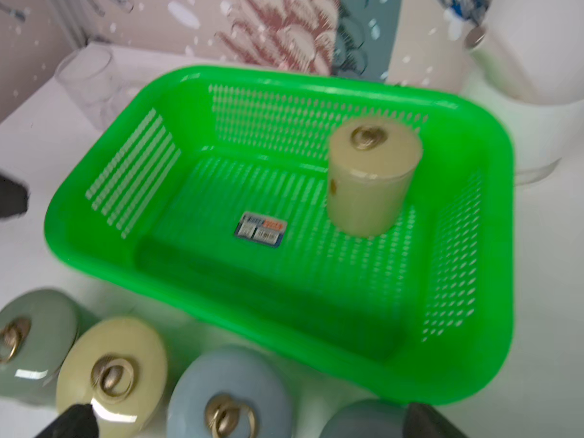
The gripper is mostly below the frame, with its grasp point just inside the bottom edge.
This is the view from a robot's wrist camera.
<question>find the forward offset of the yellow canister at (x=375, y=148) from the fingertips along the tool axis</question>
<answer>Approx. 226 millimeters.</answer>
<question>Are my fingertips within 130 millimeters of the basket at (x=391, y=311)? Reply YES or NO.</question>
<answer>NO.</answer>
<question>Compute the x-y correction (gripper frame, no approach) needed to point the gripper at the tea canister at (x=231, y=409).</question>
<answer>The in-plane displacement from the gripper axis to the tea canister at (x=231, y=409) amounts to 10 millimeters to the left and 84 millimeters down.</answer>
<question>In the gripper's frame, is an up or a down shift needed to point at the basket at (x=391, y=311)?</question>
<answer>For pointing at the basket at (x=391, y=311), the required vertical shift in the gripper frame is down.</answer>
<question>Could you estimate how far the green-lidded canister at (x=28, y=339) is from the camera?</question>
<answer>The camera is 239 millimeters from the green-lidded canister at (x=28, y=339).</answer>
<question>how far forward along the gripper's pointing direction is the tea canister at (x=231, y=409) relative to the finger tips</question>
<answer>Roughly 67 millimeters.</answer>
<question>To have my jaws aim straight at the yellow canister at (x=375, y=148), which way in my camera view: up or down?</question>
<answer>Shift up.</answer>
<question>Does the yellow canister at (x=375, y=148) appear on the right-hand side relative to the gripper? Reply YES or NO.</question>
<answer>YES.</answer>
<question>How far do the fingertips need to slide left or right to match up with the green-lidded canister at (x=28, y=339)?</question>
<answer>Probably 162 millimeters to the left.</answer>
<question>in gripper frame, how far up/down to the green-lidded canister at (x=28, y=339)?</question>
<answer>The up/down move of the end effector in its own frame that lines it up with the green-lidded canister at (x=28, y=339) is 83 millimeters down.</answer>
